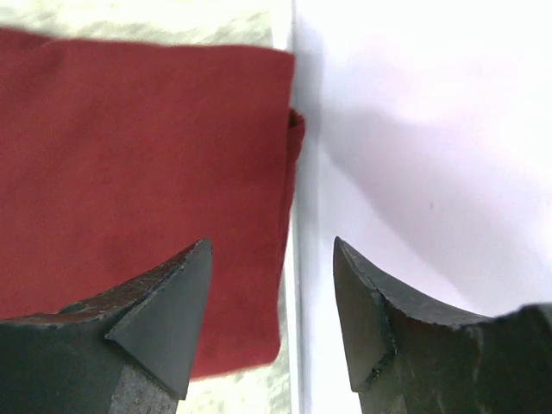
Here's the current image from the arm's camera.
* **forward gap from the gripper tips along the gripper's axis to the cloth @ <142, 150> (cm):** 6
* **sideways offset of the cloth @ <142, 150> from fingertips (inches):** 3 left
